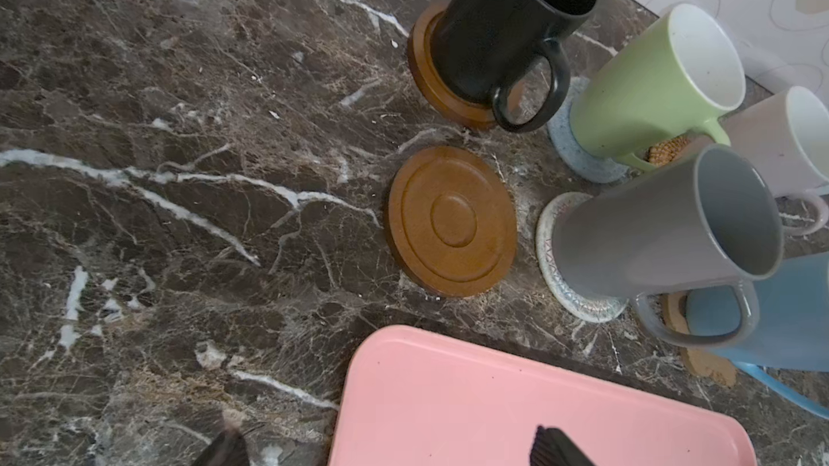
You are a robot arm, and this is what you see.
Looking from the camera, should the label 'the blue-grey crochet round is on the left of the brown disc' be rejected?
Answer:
yes
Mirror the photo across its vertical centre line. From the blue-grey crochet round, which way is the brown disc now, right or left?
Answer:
right
